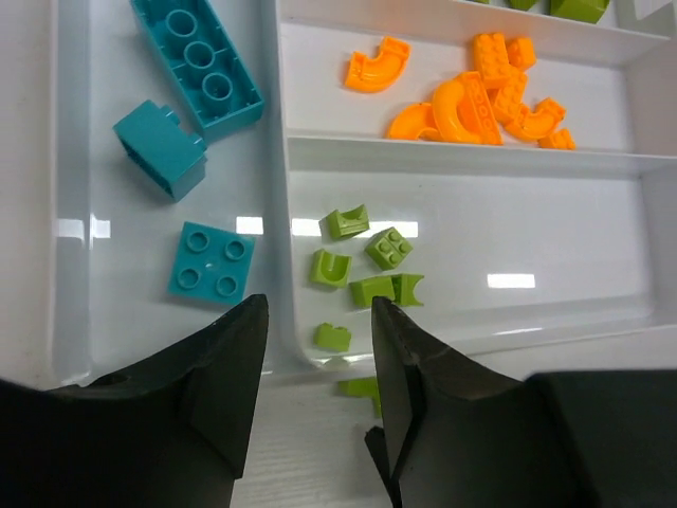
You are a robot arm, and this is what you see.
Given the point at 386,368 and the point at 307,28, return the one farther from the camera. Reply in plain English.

I think the point at 307,28.

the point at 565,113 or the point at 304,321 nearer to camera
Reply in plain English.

Going with the point at 304,321.

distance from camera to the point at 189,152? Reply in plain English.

Close to 0.168 meters.

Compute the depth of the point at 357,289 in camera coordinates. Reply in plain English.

0.204 meters, roughly.

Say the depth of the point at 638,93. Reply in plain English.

Estimated at 0.288 meters.

